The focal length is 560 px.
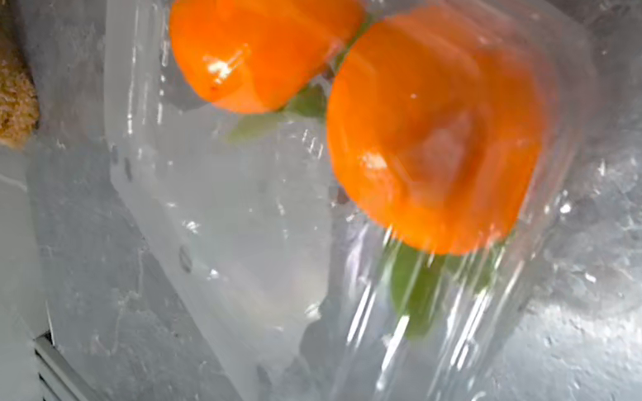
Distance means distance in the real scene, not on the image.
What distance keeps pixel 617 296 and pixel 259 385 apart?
24.0 centimetres

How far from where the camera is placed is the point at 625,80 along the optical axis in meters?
0.135

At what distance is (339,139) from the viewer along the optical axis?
14.9cm

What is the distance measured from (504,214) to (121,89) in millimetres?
332

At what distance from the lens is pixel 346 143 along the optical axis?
0.146m

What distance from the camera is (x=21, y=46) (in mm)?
577

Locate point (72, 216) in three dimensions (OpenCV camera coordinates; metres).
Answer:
(-0.201, 0.007, 0.559)

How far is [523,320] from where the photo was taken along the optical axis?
185 mm

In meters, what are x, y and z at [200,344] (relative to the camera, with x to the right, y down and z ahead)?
(-0.070, 0.083, 0.405)

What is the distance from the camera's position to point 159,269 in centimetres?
43.1

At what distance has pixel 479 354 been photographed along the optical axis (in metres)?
0.206

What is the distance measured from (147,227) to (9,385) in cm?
43.1

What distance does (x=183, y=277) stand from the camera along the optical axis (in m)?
0.403

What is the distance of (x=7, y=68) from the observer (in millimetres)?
559

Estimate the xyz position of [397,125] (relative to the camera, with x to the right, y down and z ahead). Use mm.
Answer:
(19, -17, 134)
